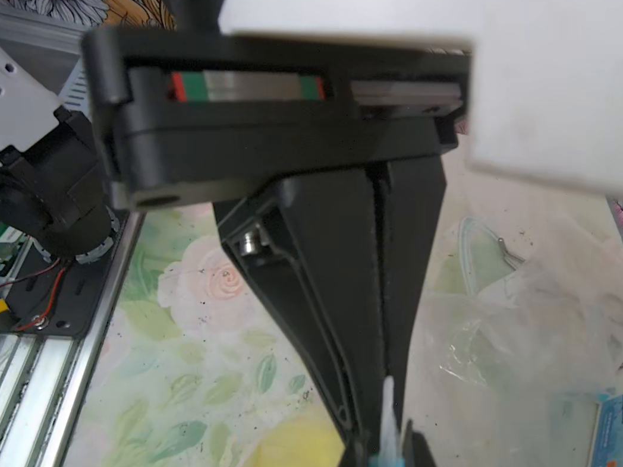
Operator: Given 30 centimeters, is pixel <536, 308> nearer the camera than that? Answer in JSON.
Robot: {"estimate": false}
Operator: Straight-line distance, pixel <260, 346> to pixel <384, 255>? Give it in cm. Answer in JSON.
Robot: {"estimate_cm": 35.2}
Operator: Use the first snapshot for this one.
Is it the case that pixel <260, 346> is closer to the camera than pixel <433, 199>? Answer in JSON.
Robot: {"estimate": false}
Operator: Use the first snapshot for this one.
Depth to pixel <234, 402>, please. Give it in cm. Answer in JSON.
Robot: {"estimate_cm": 40.7}
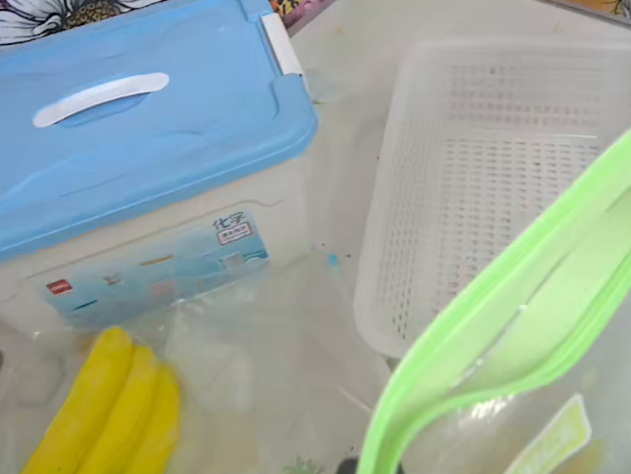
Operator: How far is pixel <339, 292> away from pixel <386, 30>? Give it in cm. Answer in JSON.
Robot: {"estimate_cm": 41.0}
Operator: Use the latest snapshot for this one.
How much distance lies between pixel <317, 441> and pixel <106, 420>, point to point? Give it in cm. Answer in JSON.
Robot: {"estimate_cm": 16.1}
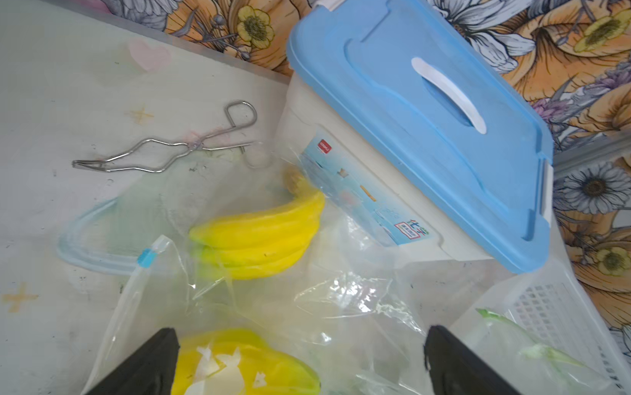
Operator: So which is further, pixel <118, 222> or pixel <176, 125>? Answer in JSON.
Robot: {"estimate": "pixel <176, 125>"}
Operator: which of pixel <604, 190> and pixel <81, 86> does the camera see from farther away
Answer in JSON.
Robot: {"estimate": "pixel <604, 190>"}
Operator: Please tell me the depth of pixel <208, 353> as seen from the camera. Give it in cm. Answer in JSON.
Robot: {"estimate_cm": 21.4}
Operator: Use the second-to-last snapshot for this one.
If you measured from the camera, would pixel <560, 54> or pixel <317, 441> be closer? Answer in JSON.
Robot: {"estimate": "pixel <317, 441>"}
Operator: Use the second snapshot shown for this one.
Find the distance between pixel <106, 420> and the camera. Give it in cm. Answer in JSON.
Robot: {"estimate_cm": 45.6}
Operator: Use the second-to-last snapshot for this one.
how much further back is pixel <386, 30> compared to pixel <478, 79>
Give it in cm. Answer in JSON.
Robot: {"estimate_cm": 18.2}
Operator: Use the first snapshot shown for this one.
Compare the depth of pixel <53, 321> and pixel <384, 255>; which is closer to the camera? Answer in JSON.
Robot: {"estimate": "pixel <384, 255>"}
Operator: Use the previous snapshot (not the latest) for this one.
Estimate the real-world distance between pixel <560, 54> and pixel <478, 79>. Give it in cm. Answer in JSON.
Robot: {"estimate_cm": 9.0}
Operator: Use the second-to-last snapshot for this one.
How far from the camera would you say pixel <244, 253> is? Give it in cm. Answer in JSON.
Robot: {"estimate_cm": 53.6}
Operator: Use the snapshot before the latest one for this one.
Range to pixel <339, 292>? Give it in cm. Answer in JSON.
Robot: {"estimate_cm": 54.9}
